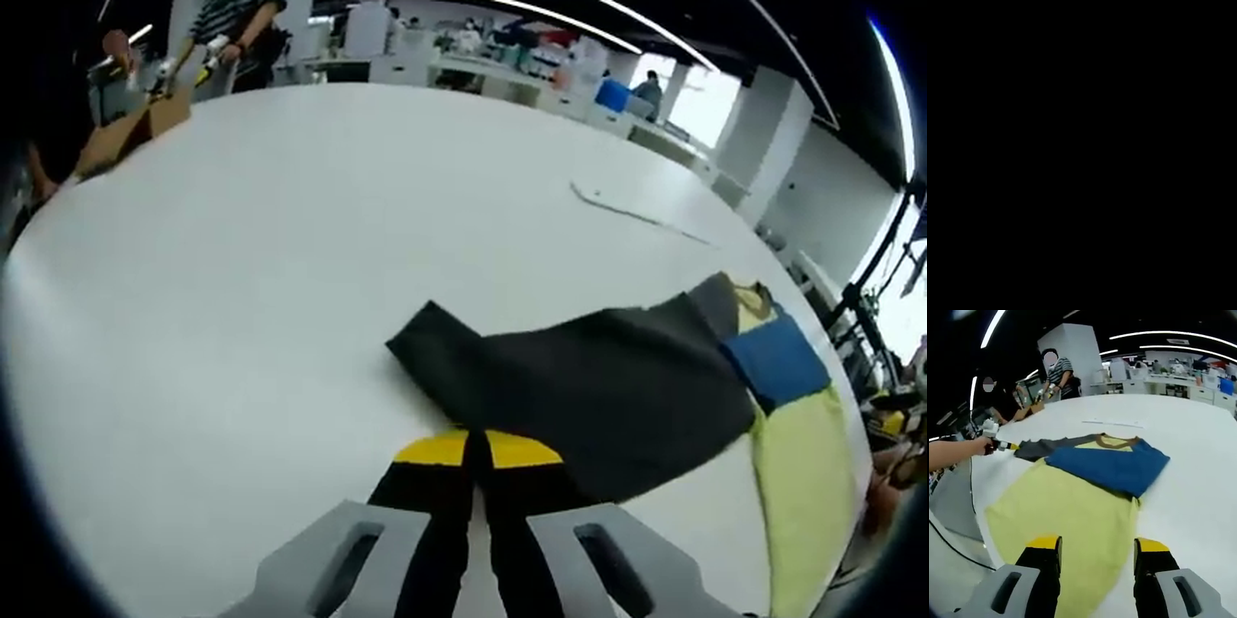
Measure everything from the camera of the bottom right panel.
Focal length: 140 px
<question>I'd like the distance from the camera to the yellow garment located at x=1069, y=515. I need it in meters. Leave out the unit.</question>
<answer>0.224</answer>
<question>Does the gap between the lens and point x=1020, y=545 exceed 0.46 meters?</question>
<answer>Nope</answer>
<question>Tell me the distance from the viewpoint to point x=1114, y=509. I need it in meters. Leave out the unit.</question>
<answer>0.209</answer>
